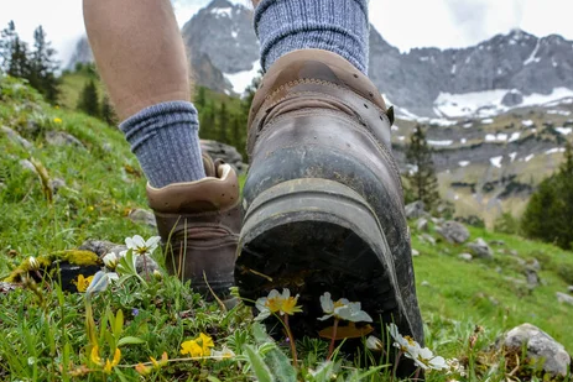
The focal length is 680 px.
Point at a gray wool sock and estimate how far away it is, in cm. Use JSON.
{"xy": [313, 21], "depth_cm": 57.0}
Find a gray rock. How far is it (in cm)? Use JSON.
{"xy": [540, 348], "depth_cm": 62.9}
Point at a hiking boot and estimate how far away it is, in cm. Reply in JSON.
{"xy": [324, 195], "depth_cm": 41.6}
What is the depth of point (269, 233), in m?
0.400
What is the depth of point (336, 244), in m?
0.401
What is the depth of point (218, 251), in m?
0.568
